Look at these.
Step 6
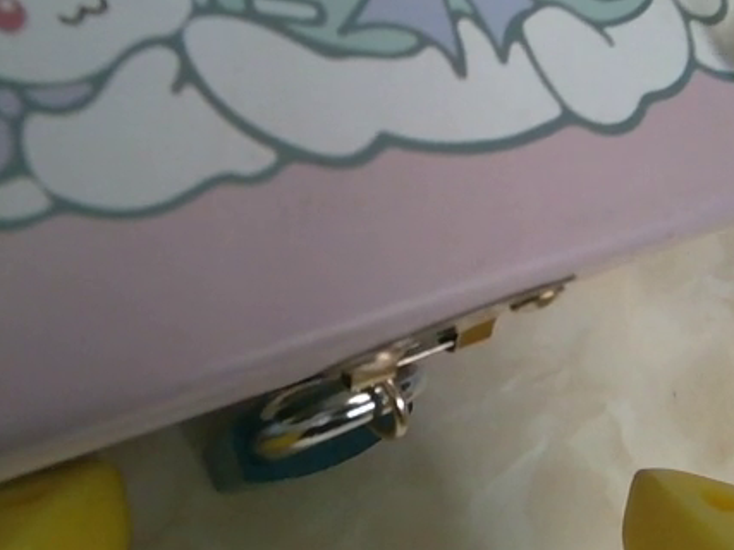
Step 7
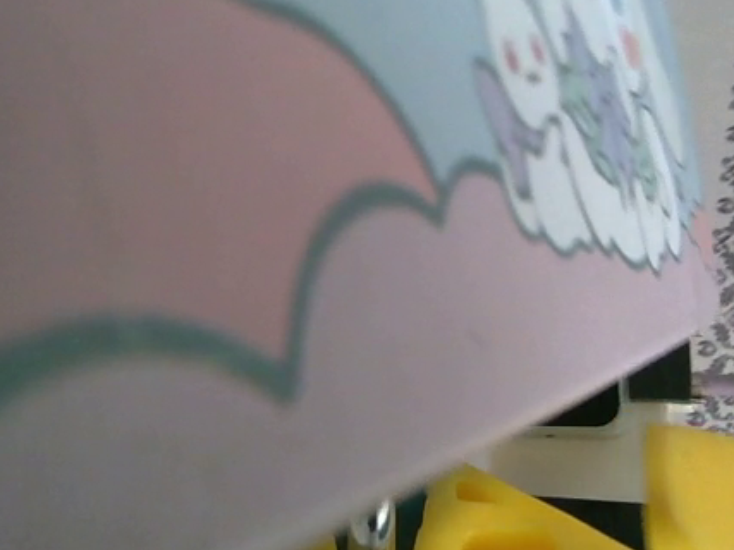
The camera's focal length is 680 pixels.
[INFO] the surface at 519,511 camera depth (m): 0.077
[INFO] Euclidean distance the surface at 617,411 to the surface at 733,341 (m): 0.443
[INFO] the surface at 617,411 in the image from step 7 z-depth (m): 0.177
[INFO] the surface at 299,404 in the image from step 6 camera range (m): 0.093
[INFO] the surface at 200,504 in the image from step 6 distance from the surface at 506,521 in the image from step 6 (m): 0.053
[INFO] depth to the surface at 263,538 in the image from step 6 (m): 0.104
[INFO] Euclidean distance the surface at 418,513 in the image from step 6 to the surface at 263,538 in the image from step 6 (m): 0.026
